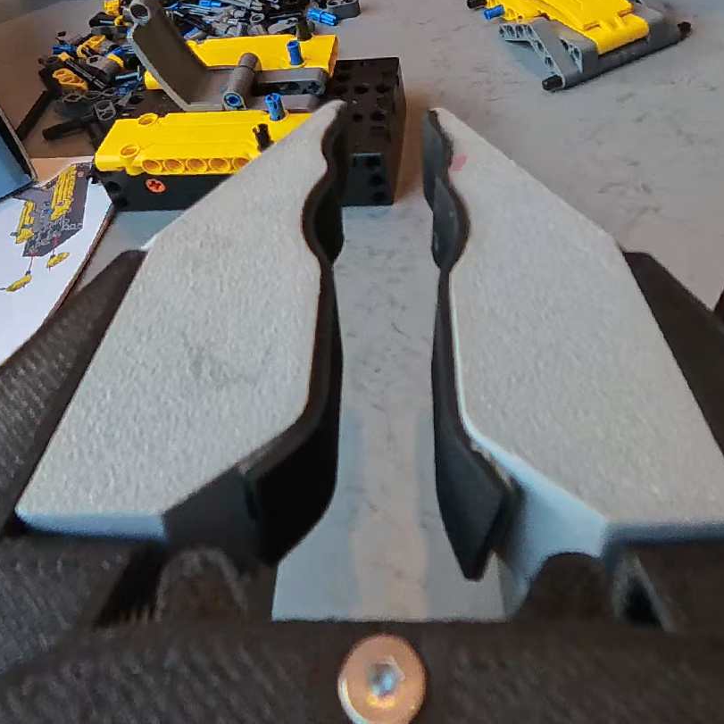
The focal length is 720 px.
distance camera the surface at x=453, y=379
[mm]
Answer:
About 80 mm.
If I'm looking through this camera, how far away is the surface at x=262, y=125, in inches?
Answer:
About 8.5 in.
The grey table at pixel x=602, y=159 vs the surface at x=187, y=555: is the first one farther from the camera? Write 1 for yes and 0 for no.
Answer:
1
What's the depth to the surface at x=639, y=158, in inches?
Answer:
About 9.3 in.
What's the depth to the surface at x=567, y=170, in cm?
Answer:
About 23.9 cm.
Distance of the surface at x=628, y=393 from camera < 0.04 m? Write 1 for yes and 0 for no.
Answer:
0
